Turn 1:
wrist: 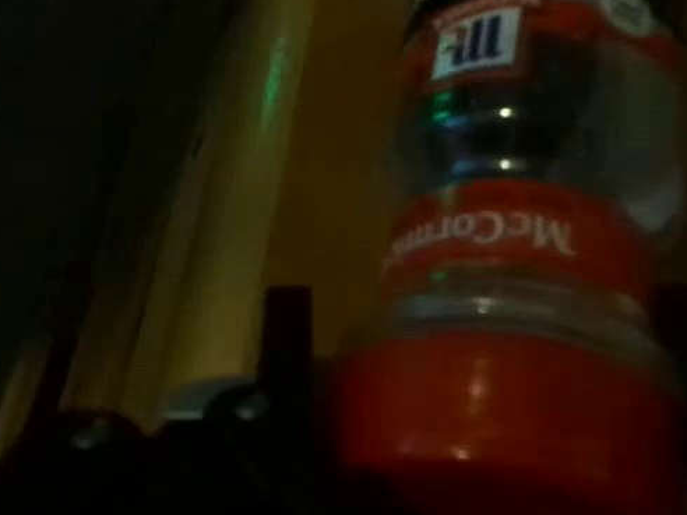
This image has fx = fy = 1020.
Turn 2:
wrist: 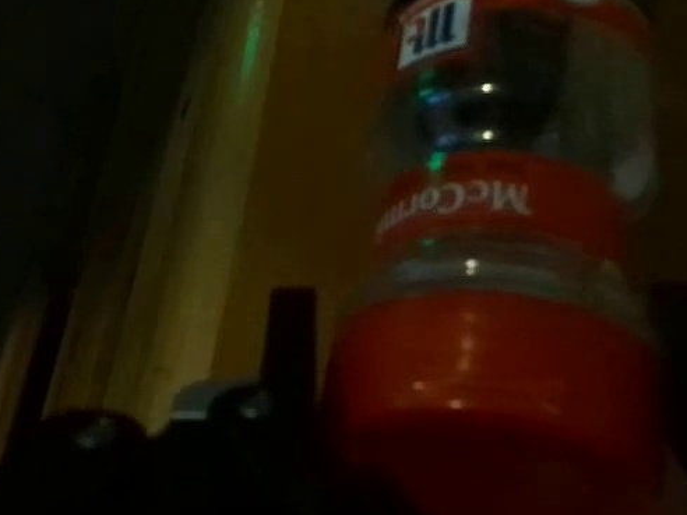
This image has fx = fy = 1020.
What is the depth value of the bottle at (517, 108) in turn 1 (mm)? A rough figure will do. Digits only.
153
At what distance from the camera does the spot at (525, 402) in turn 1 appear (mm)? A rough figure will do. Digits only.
128
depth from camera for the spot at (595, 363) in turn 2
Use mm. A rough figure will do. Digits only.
139
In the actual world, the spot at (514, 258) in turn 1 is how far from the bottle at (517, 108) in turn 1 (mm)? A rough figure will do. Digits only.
26
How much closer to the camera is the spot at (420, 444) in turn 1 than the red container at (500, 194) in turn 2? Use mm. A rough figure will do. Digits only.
25
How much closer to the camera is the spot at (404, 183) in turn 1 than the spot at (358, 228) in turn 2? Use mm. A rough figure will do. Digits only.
47
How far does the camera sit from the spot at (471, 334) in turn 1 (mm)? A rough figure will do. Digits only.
134
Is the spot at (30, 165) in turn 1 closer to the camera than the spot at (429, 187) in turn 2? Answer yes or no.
no
